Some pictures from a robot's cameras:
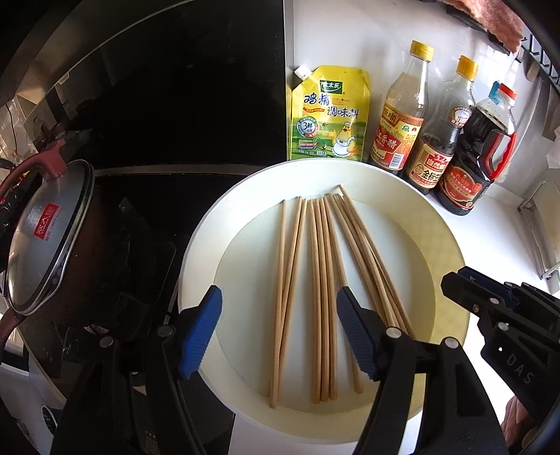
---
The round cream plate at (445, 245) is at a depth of 19.3 cm.
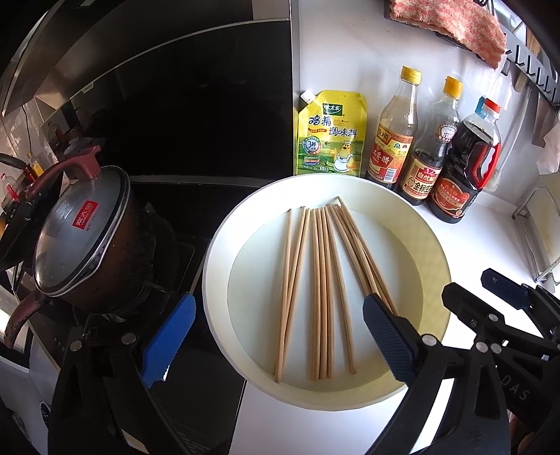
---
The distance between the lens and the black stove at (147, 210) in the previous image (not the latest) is 31.0 cm.
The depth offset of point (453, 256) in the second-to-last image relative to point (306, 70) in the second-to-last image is -6.7 cm.
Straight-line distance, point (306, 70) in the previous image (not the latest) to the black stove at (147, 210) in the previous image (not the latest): 33.6 cm.
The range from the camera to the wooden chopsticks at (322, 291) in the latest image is 24.6 cm.
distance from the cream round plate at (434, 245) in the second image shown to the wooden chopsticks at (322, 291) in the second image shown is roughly 16.0 cm
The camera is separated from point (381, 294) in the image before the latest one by 20.2 cm.
